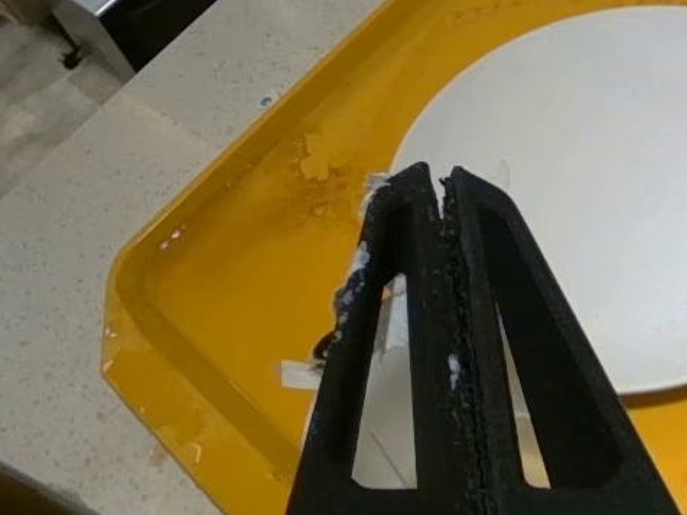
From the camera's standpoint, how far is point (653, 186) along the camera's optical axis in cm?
38.7

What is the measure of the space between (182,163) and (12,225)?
0.107 meters

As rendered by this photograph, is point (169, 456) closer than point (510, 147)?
Yes

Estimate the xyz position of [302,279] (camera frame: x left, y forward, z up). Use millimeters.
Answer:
(19, 433, -10)

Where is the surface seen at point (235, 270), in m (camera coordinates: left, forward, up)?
(0.052, 0.450, -0.006)

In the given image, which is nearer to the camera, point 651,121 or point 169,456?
point 169,456

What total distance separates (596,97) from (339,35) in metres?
0.165

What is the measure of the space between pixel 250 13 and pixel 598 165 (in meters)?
0.258

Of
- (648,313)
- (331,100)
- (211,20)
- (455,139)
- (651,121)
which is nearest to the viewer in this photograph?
(648,313)

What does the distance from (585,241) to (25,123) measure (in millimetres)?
1649

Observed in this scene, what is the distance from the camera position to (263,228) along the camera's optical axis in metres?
0.458

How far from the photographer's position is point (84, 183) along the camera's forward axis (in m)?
0.522

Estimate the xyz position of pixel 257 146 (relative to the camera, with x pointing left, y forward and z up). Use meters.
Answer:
(0.045, 0.486, 0.058)

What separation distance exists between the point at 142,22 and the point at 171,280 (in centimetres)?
128.3

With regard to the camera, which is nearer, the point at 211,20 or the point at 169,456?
the point at 169,456

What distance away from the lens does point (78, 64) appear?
1.893 metres

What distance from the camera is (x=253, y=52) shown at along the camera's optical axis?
21.34 inches

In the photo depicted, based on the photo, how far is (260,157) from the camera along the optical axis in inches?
19.14

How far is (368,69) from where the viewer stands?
0.500 m

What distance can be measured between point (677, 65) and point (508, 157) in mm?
87

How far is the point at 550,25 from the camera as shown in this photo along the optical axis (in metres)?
0.454

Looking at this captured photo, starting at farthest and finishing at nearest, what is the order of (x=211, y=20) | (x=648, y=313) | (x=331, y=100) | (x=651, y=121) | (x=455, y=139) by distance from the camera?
(x=211, y=20)
(x=331, y=100)
(x=455, y=139)
(x=651, y=121)
(x=648, y=313)

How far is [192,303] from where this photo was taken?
447 millimetres
